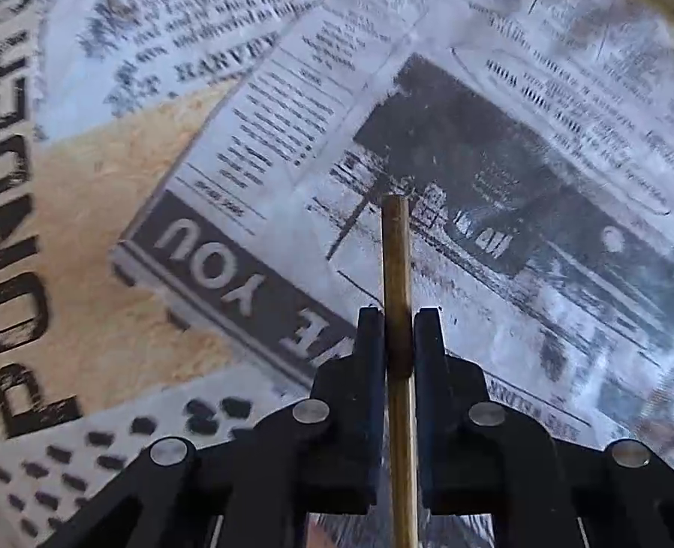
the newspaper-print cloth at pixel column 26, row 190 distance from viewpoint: 161 mm.
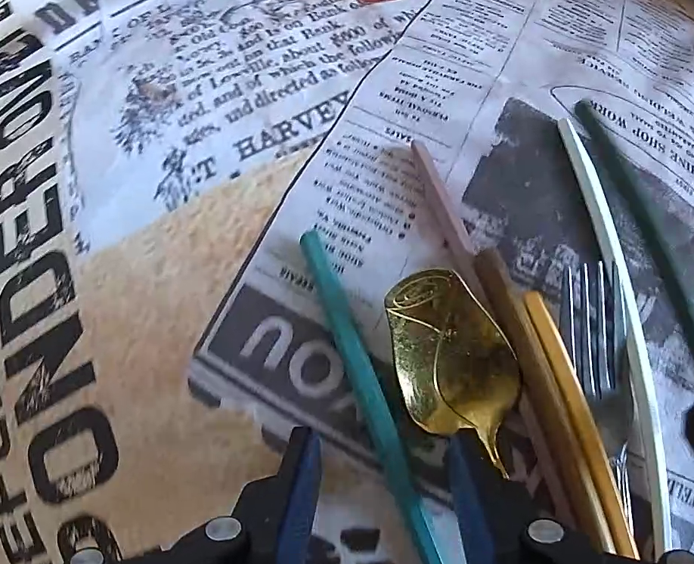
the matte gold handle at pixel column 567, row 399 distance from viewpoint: 115 mm.
